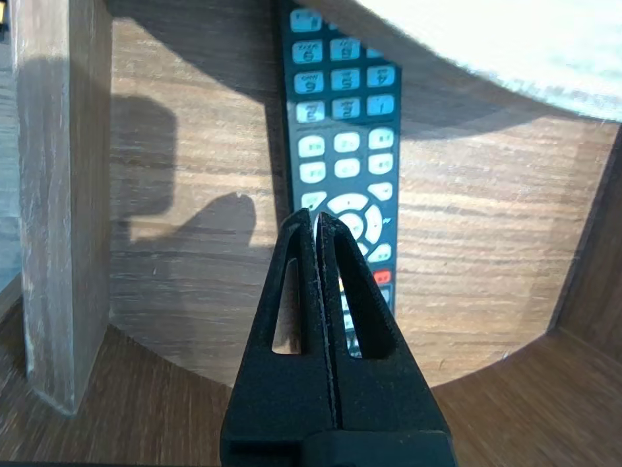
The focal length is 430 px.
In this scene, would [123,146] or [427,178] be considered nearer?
[123,146]

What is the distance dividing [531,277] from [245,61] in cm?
19.1

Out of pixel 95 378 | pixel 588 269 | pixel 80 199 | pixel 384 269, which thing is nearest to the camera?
pixel 80 199

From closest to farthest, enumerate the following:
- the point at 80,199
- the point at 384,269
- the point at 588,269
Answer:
the point at 80,199 → the point at 384,269 → the point at 588,269

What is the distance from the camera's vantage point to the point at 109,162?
17.1cm

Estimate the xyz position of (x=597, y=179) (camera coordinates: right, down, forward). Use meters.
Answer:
(0.152, -0.029, 0.237)

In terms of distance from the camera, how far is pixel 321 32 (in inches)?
6.29

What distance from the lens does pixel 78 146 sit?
0.118m

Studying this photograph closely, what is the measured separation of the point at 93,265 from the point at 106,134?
2.05 inches

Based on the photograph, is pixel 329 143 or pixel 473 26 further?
pixel 329 143

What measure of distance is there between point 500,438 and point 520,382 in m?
0.040

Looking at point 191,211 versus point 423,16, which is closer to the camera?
point 423,16

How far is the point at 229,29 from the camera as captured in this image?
6.66 inches

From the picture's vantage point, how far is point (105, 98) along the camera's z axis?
0.508ft

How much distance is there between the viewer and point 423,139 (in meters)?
0.205

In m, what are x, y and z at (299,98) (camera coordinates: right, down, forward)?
(-0.005, -0.052, 0.165)

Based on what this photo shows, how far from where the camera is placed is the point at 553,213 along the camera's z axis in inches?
9.33

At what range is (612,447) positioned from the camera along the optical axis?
196 mm

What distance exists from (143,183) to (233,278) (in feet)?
0.196

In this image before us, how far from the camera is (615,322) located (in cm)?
22.9

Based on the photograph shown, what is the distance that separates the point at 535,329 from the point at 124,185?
23.9 cm

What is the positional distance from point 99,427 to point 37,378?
2.9 cm

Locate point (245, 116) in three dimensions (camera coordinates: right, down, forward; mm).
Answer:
(-28, -49, 181)
